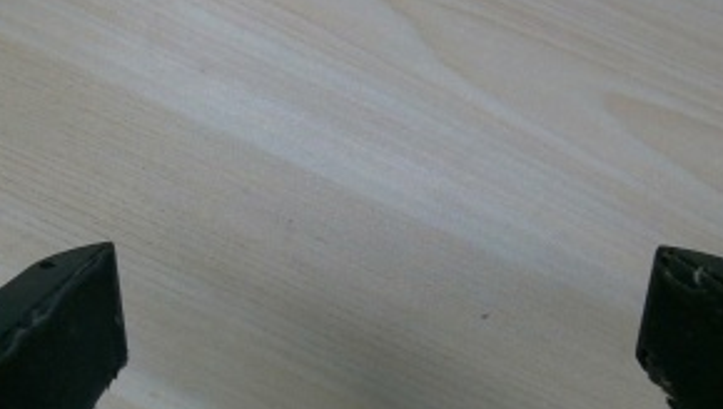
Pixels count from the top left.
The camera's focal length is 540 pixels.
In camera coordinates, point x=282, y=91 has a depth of 0.171 meters.
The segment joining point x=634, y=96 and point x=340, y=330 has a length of 0.122 meters.
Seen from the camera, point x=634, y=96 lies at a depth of 0.182 meters.
